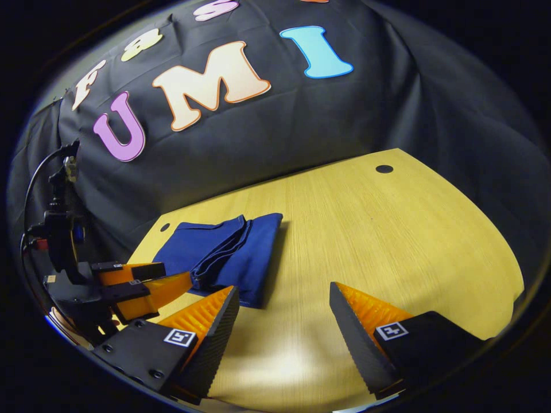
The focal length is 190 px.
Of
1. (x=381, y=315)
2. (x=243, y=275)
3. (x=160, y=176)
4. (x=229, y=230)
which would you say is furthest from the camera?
(x=160, y=176)

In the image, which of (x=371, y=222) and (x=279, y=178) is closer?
(x=371, y=222)

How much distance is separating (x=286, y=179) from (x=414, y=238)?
18.58 inches

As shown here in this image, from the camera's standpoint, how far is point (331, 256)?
1.087 feet

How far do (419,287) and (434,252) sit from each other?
0.286ft

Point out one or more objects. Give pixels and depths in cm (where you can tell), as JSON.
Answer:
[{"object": "folded jeans", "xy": [227, 252], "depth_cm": 36.6}, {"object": "cable", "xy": [44, 158]}, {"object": "table", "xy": [402, 229], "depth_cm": 31.4}]

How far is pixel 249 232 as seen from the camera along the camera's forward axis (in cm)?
40.5

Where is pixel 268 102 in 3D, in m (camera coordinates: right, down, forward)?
(-0.026, -0.374, 0.501)

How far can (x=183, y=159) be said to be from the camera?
2.026ft

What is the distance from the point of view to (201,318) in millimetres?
92

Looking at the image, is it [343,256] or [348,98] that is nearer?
[343,256]

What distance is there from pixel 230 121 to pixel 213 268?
0.503 metres

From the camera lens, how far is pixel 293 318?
0.249m

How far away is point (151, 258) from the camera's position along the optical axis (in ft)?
1.747

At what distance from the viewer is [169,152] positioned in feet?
1.948

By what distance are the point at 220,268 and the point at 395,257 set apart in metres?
0.338

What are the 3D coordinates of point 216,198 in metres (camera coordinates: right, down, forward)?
(-0.240, -0.036, 0.718)

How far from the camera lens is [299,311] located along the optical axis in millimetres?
257
